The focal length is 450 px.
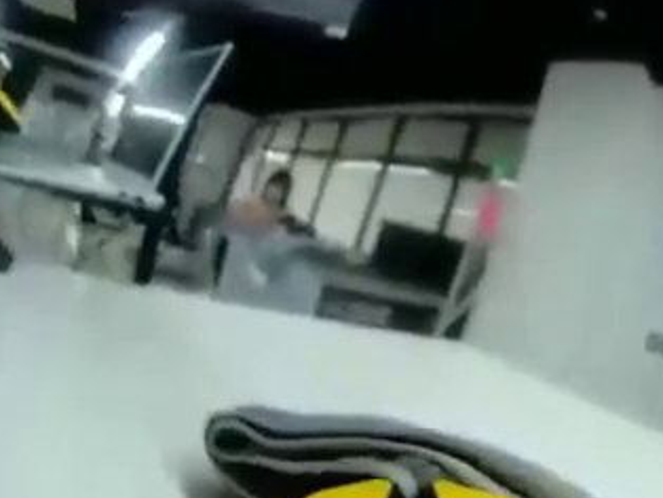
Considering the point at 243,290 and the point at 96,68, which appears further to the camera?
the point at 96,68

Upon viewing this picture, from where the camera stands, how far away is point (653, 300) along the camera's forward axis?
203.3cm

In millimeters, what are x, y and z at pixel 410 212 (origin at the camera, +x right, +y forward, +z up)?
(773, 4343, 366)

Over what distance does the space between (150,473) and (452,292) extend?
8.723 feet

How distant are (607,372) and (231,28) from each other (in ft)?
8.272

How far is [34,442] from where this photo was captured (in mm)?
201

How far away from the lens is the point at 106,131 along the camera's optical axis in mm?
5010

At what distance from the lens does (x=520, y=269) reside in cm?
269.9

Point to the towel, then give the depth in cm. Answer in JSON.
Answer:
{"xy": [309, 448], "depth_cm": 15.3}

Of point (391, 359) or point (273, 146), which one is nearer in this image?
point (391, 359)

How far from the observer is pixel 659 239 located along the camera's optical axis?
2.074 metres

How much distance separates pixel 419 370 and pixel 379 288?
1.843 meters

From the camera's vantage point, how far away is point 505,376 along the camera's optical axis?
84.8 cm

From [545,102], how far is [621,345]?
1.716 m

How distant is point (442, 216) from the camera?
13.337 ft

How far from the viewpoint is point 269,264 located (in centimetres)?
258.1

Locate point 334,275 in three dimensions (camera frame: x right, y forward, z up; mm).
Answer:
(17, 2338, -137)
